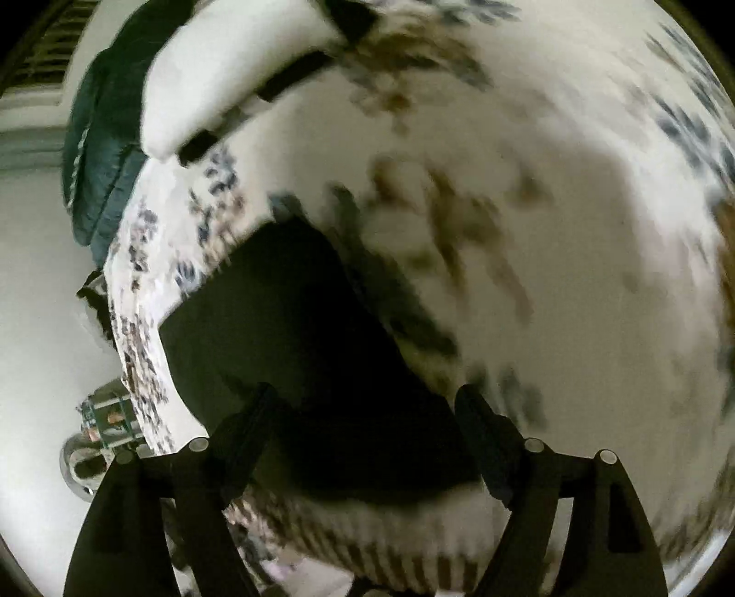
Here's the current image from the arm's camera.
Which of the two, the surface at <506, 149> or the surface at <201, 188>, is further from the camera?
surface at <201, 188>
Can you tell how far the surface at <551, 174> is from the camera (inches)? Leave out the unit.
5.6
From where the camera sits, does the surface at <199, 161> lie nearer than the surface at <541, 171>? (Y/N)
N
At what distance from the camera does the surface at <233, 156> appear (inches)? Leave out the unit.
10.8
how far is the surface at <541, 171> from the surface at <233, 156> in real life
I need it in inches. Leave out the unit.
12.4
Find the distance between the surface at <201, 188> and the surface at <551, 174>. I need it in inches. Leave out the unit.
15.3
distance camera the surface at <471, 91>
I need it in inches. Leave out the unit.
6.0
